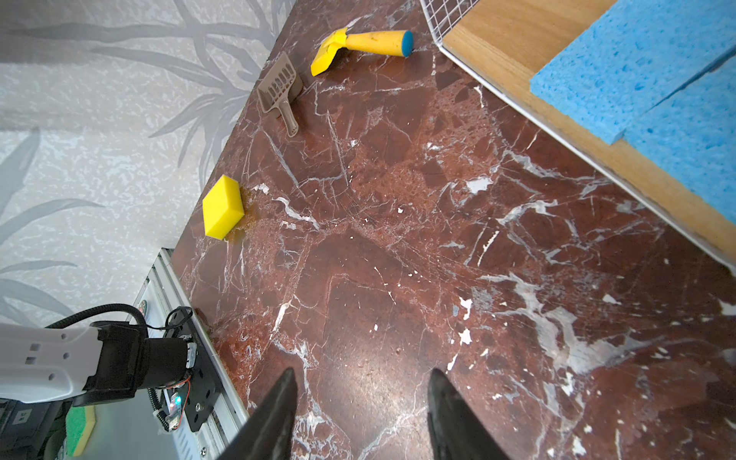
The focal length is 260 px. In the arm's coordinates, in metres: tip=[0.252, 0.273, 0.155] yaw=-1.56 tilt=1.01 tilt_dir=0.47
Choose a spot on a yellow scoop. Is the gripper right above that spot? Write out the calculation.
Yellow scoop: pixel (395, 42)
Going straight down, the gripper lands at: (461, 360)
Error right in the image ≈ -0.018 m
Error up in the image ≈ 0.334 m
Image right, in the arm's axes = (cos(yaw), sin(yaw)) = (cos(-1.56), sin(-1.56)) = (0.011, -1.000)
Image up, in the arm's axes = (-sin(yaw), cos(yaw)) = (1.000, 0.011)
Move = error right * image right + error up * image up = -0.018 * (0.011, -1.000) + 0.334 * (1.000, 0.011) = (0.334, 0.022) m
Target = tip + move = (0.252, 0.273) + (0.334, 0.022) = (0.586, 0.295) m
Length of the move = sqrt(0.334^2 + 0.022^2) = 0.335 m
Lined up (within 0.02 m)? 0.335 >= 0.02, so no
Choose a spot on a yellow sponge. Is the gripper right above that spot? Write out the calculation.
Yellow sponge: pixel (223, 211)
Going straight down, the gripper lands at: (461, 360)
Error right in the image ≈ -0.344 m
Error up in the image ≈ 0.208 m
Image right, in the arm's axes = (cos(yaw), sin(yaw)) = (cos(-1.56), sin(-1.56)) = (0.011, -1.000)
Image up, in the arm's axes = (-sin(yaw), cos(yaw)) = (1.000, 0.011)
Move = error right * image right + error up * image up = -0.344 * (0.011, -1.000) + 0.208 * (1.000, 0.011) = (0.204, 0.346) m
Target = tip + move = (0.252, 0.273) + (0.204, 0.346) = (0.456, 0.619) m
Length of the move = sqrt(0.204^2 + 0.346^2) = 0.402 m
Lined up (within 0.02 m)? 0.402 >= 0.02, so no
